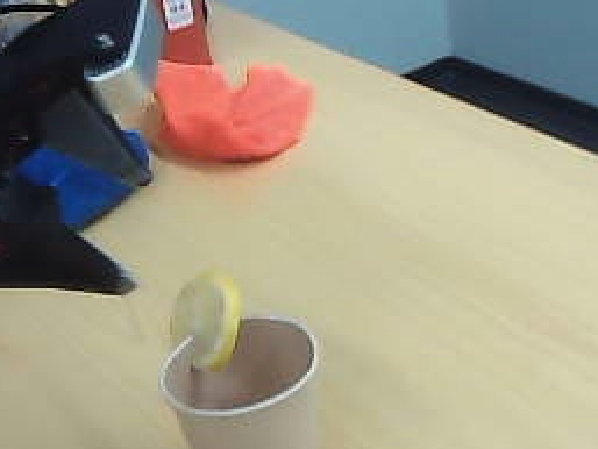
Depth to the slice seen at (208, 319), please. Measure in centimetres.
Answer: 54.1 cm
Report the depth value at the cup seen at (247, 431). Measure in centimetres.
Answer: 49.7 cm
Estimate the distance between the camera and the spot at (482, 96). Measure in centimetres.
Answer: 283.7 cm
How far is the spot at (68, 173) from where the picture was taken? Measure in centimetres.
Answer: 85.7 cm
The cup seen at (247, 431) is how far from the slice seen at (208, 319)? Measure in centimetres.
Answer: 6.8 cm
